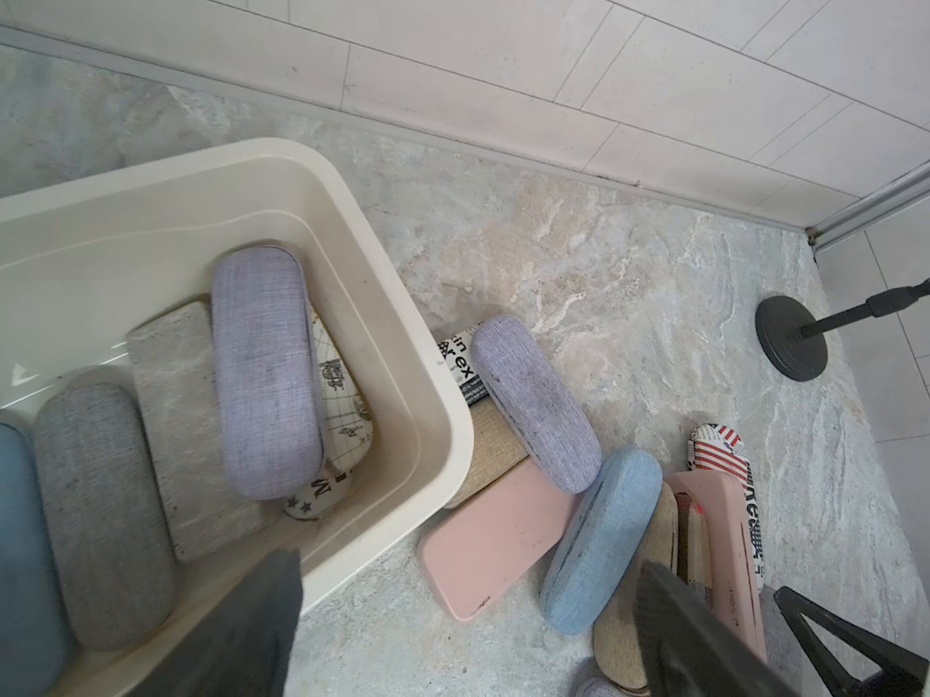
Query: With respect to the gripper, is the map-print case at (x=339, y=393) located on the left or on the right? Format: JSON
Result: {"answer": "left"}
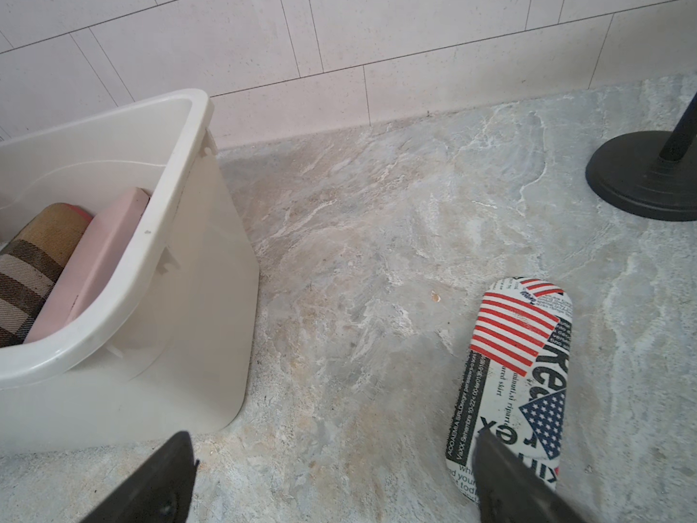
Query: With respect to the gripper, is the flag-print case at (x=515, y=370) located on the left or on the right? Format: JSON
Result: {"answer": "right"}
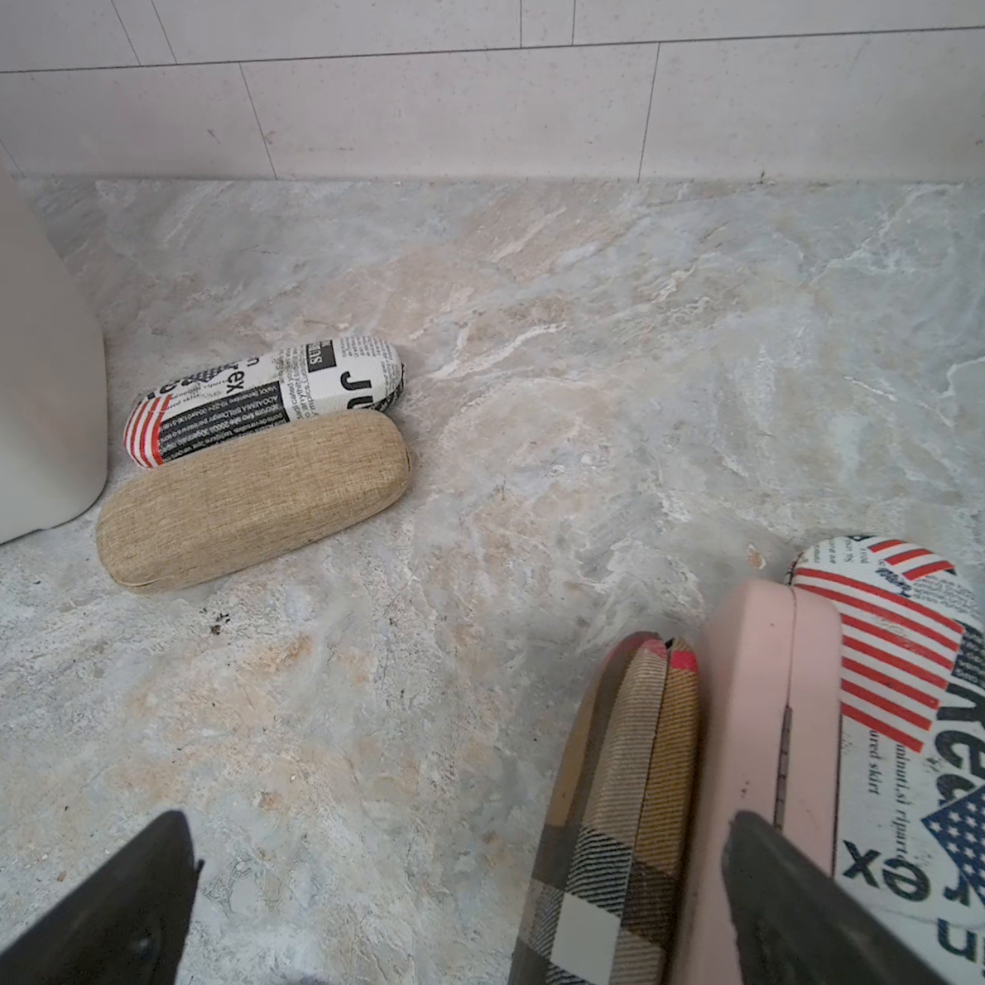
Query: With respect to the gripper, is the newspaper case at (x=264, y=397) located on the left or on the right? Format: JSON
Result: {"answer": "left"}
